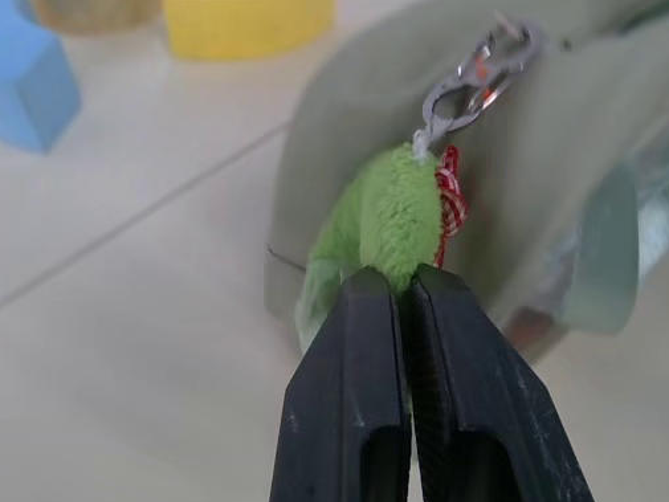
Locate the fuzzy lime-green plush keychain and estimate the distance from the camera (centimeters).
383,215, 9.8 cm

Where in the image do you see the metal clip, and how far from the camera (in centimeters)?
478,69, 11.3 cm

